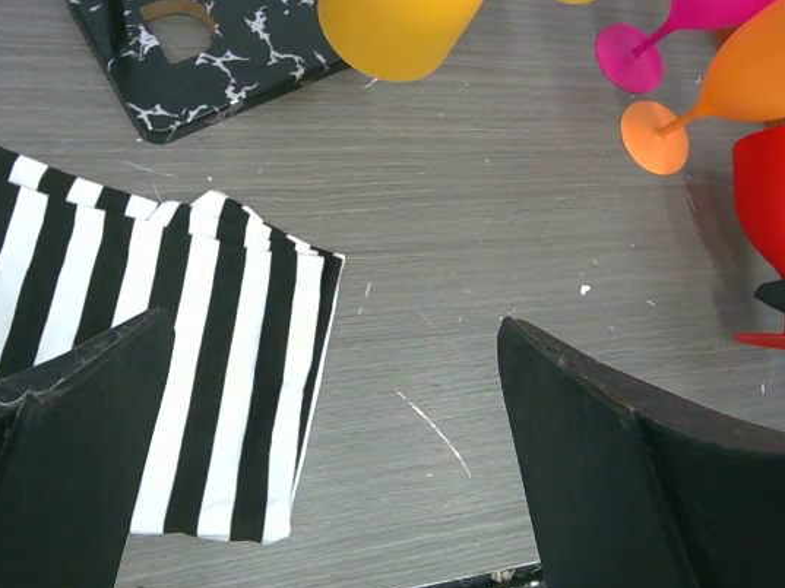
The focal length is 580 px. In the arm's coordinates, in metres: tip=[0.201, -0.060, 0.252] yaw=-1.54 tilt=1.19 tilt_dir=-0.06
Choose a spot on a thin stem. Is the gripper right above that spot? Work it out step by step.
Thin stem: pixel (119, 40)
Where the gripper would land: (249, 386)
Offset right in the image ≈ -0.103 m
Offset up in the image ≈ 0.222 m
Image right, in the arm's axes = (cos(yaw), sin(yaw)) = (cos(-1.54), sin(-1.54)) = (0.031, -1.000)
Image up, in the arm's axes = (-sin(yaw), cos(yaw)) = (1.000, 0.031)
Move = offset right × image right + offset up × image up = -0.103 × (0.031, -1.000) + 0.222 × (1.000, 0.031) = (0.219, 0.110) m
New position = tip + move = (0.201, -0.060) + (0.219, 0.110) = (0.420, 0.050) m
Length of the move = √(0.219² + 0.110²) = 0.245 m
Lined up (within 0.02 m)? 0.245 ≥ 0.02, so no
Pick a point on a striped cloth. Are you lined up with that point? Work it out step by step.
Striped cloth: pixel (9, 256)
Where the gripper would land: (249, 386)
Offset right in the image ≈ -0.153 m
Offset up in the image ≈ 0.074 m
Image right, in the arm's axes = (cos(yaw), sin(yaw)) = (cos(-1.54), sin(-1.54)) = (0.031, -1.000)
Image up, in the arm's axes = (-sin(yaw), cos(yaw)) = (1.000, 0.031)
Move = offset right × image right + offset up × image up = -0.153 × (0.031, -1.000) + 0.074 × (1.000, 0.031) = (0.069, 0.155) m
New position = tip + move = (0.201, -0.060) + (0.069, 0.155) = (0.270, 0.095) m
Length of the move = √(0.069² + 0.155²) = 0.170 m
Lined up (within 0.02 m)? 0.170 ≥ 0.02, so no
